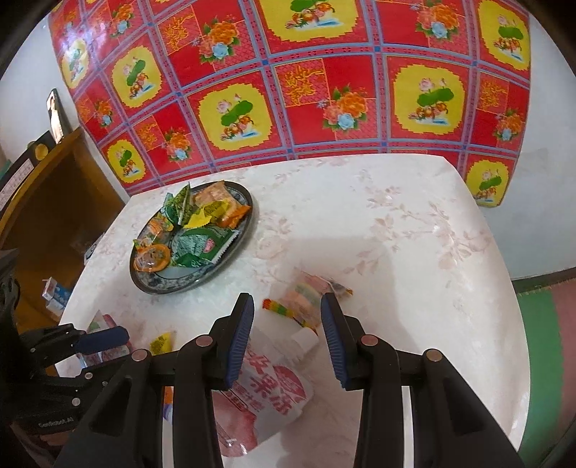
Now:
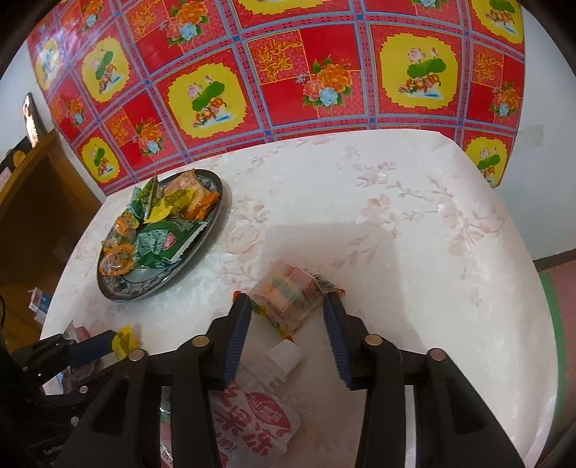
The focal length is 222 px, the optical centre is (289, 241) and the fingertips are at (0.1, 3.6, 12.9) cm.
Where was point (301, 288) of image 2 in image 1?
[320, 291]
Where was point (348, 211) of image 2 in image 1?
[358, 228]
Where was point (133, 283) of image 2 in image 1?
[167, 279]
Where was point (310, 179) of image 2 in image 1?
[328, 198]
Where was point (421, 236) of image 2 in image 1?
[417, 252]
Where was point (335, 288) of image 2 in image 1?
[344, 289]
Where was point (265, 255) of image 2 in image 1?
[289, 261]
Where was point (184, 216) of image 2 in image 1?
[219, 224]
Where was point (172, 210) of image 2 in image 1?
[211, 219]
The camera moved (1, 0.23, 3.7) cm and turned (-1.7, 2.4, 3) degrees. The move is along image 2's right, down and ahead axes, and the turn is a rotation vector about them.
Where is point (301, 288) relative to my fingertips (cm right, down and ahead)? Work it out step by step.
Match in image 1: (320, 291)
Lens distortion: small
Corrected for the turn = (320, 291) rotated by (1.7, -2.4, -3) degrees = (313, 282)
Shift in x = 313 − 301 = 12 px
Pixels from centre = 313 − 289 = 24 px
Depth = (focal length × move right − pixels from centre × move ahead) ÷ shift = (222 × 1 − 24 × 3.7) ÷ 12 = (222 − 88.8) ÷ 12 = 133.2 ÷ 12 = 11.1 cm
Right of the camera = (x − centre x) × depth ÷ focal length = (301 − 289) × 11.1 ÷ 222 = 0.6 cm
Down from the camera = (y − centre y) × depth ÷ focal length = (288 − 241) × 11.1 ÷ 222 = 2.3 cm
Offset = (right, down, depth) − fingertips = (0.6, 2.3, 11.1) − (0.1, 3.6, 12.9) = (0.5, -1.3, -1.8) cm
Between the fingers? maybe
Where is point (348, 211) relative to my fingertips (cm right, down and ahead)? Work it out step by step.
Match in image 1: (358, 228)
Lens distortion: small
Corrected for the turn = (358, 228) rotated by (1.7, -2.4, -3) degrees = (347, 218)
Shift in y = 218 − 211 = 7 px, too small to triangulate
Depth by eye ≈ 16.6 cm
Right of the camera ≈ 4.6 cm
Down from the camera ≈ -2.3 cm
Offset = (right, down, depth) − fingertips = (4.6, -2.3, 16.6) − (0.1, 3.6, 12.9) = (4.5, -5.9, 3.7) cm
Between the fingers? no
